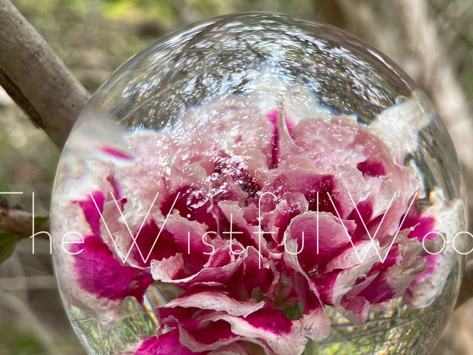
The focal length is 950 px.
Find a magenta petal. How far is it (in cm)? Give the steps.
Position in the image: (215, 303)
Edges: (164, 304), (262, 307)
Apparent span = √((262 − 164)² + (307 − 304)²) = 98 px
Actual span ≈ 1.4 cm
Distance = focal length × actual span ÷ apparent span = 950 × 1.4 ÷ 98 = 13.6 cm
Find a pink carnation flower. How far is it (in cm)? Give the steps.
Position in the image: (251, 231)
Edges: (62, 259), (456, 203)
Apparent span = √((456 − 62)² + (259 − 203)²) = 398 px
Actual span ≈ 6.2 cm
Distance = focal length × actual span ÷ apparent span = 950 × 6.2 ÷ 398 = 14.8 cm
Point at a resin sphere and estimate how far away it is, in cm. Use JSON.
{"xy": [259, 228], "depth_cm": 14.3}
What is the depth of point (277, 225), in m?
0.14
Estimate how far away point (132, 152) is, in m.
0.16
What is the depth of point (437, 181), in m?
0.16
